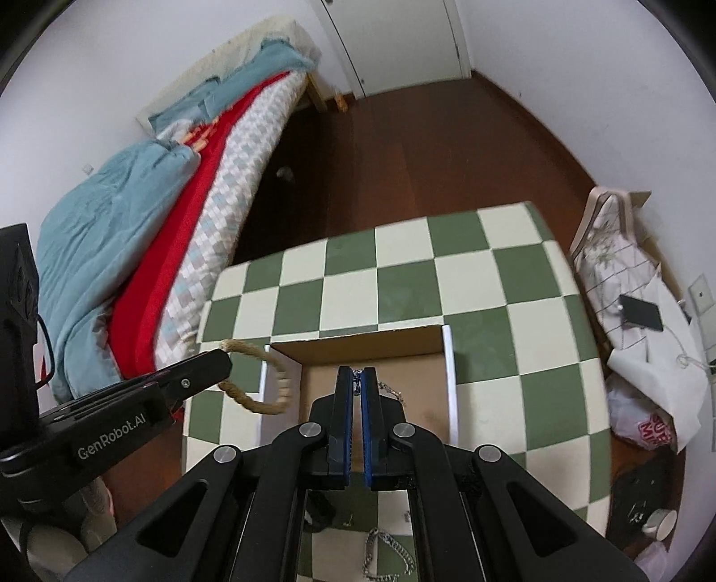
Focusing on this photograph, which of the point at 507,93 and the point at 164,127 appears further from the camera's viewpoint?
the point at 164,127

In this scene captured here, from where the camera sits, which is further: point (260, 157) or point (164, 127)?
point (164, 127)

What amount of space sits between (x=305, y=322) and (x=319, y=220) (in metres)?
0.869

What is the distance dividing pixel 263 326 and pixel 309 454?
334mm

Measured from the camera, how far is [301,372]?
12.76 inches

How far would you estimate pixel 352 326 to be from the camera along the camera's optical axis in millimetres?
334

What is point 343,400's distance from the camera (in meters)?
0.092

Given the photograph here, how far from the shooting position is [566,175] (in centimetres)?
84.0

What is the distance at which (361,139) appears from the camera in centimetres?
136.0

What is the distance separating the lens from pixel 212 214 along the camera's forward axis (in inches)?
23.18

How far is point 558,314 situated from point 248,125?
1102 mm

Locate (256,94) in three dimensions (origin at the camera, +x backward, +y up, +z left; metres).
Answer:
(-1.059, 1.090, 0.521)

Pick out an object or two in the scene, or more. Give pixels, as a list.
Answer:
- thin silver chain (389, 391)
- black band (320, 511)
- phone (639, 314)

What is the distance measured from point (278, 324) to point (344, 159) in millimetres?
1218

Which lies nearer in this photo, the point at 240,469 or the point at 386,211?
the point at 240,469

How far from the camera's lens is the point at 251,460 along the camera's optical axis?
6.5 cm

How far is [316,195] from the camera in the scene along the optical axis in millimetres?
1229

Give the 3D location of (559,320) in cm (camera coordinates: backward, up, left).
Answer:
(-24.9, -1.9, -22.7)
